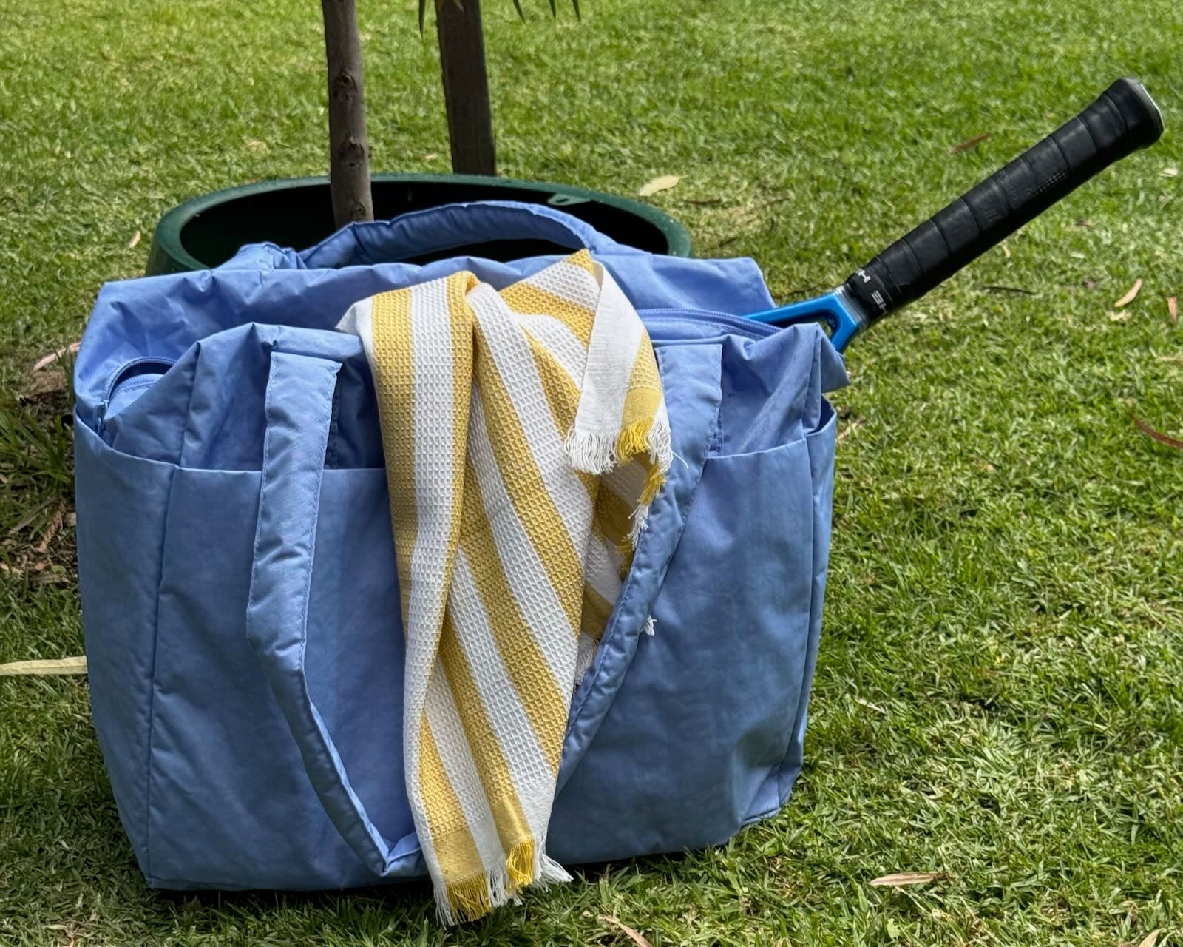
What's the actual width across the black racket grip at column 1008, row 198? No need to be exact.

35 mm.

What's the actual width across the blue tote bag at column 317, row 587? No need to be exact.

408 mm.

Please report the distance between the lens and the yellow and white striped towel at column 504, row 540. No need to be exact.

1144 mm.

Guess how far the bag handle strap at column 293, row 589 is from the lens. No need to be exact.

1100 mm.

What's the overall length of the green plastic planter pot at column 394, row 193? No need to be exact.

387 mm.

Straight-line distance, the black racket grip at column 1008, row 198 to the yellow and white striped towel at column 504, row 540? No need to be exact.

383 mm.

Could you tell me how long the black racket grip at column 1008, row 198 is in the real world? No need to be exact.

214 mm.

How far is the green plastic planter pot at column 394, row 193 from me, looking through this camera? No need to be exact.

1648 mm.

